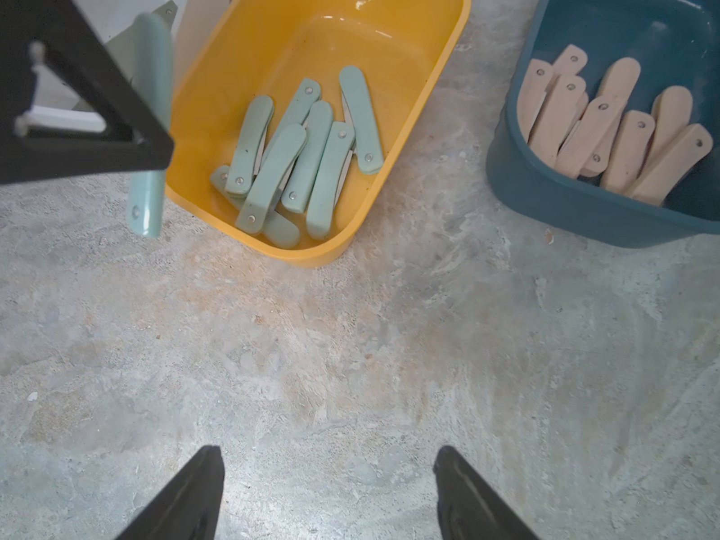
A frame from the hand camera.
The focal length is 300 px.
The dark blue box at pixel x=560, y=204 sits 227mm from the camera.
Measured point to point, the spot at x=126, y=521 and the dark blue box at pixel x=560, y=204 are 388mm apart.
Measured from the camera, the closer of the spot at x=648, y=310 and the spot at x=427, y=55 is the spot at x=648, y=310.
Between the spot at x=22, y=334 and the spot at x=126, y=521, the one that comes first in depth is the spot at x=126, y=521.
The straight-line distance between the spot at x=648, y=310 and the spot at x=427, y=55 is 266mm.
